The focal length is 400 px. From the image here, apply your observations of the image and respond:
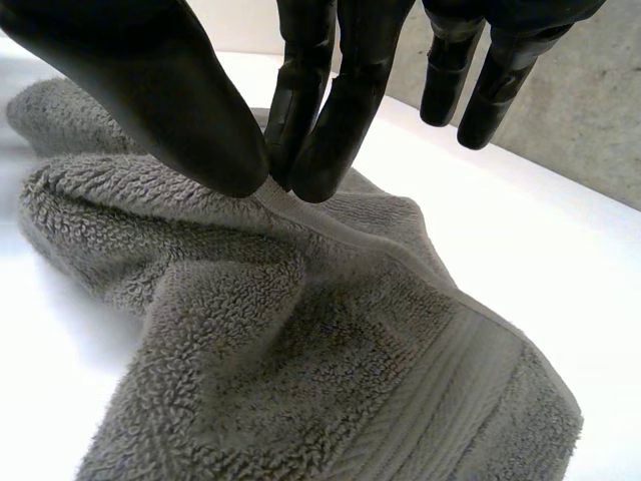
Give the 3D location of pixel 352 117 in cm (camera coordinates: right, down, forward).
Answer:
(1.1, -3.9, 12.8)

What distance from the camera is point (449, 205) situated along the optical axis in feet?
1.412

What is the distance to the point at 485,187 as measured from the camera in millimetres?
504

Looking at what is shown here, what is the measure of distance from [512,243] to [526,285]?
70 mm

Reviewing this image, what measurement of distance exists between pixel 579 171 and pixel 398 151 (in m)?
0.308

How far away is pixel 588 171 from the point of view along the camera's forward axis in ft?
1.986

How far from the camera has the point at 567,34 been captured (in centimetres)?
58.3

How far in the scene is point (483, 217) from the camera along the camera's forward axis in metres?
0.425

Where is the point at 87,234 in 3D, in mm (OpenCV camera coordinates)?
(-83, -1, 142)

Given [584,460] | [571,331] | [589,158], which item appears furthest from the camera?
[589,158]

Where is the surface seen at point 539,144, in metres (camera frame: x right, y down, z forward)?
(0.367, -0.153, 0.648)

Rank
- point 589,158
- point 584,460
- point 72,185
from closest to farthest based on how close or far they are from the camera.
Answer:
point 72,185, point 584,460, point 589,158

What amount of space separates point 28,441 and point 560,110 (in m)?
0.730

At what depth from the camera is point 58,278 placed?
8.90 inches

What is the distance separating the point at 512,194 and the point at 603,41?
27.6 centimetres

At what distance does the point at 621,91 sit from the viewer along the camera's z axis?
55.3cm

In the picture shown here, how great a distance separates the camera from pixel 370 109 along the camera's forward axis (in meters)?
0.131

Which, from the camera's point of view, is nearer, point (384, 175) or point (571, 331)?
point (571, 331)

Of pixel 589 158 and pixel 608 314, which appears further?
pixel 589 158

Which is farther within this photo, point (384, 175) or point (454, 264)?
point (384, 175)

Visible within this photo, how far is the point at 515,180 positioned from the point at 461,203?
16.9 cm

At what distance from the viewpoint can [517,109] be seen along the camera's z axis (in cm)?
65.9

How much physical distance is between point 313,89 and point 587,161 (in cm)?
62.7
